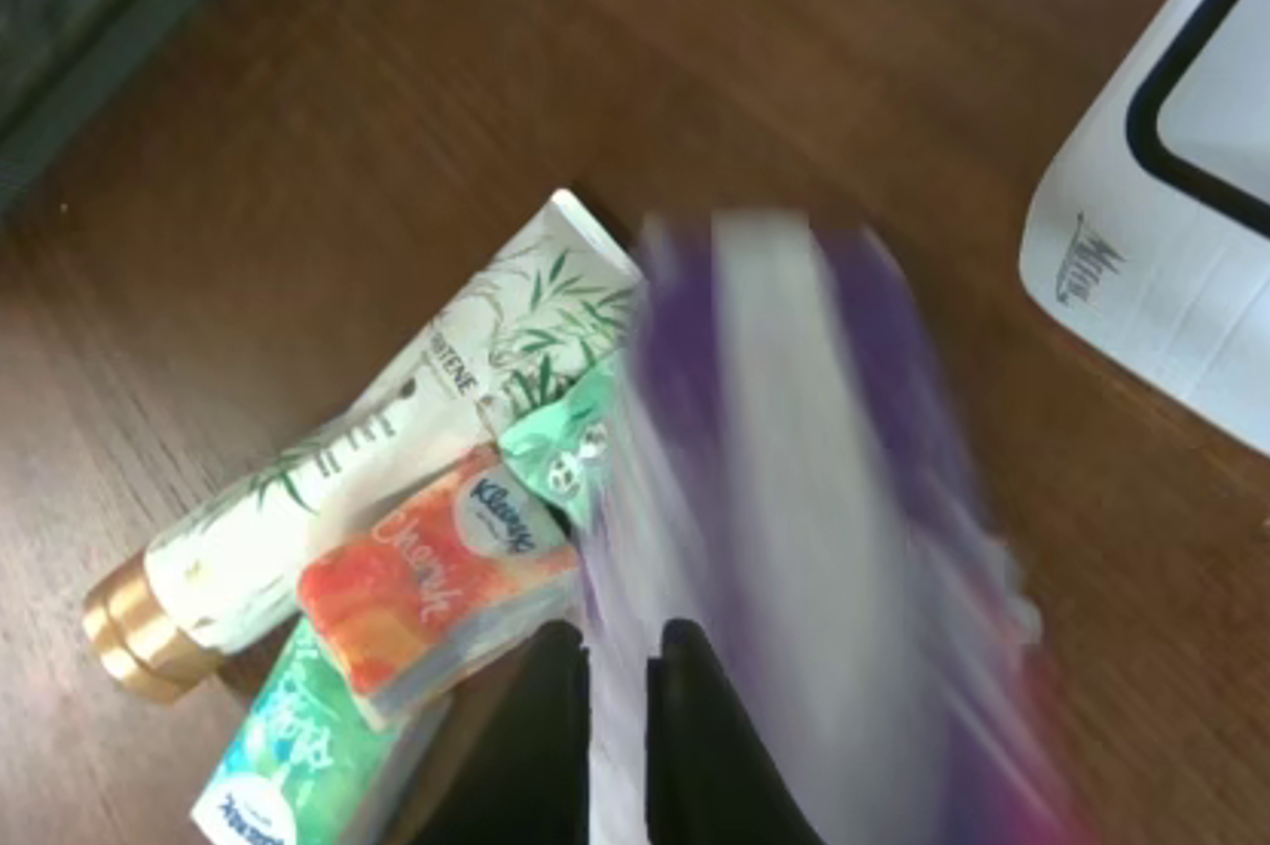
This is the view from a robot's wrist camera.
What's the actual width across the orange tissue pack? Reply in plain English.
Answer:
Just about 2.8 inches.
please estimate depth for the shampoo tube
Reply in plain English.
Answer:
Around 12.6 inches.
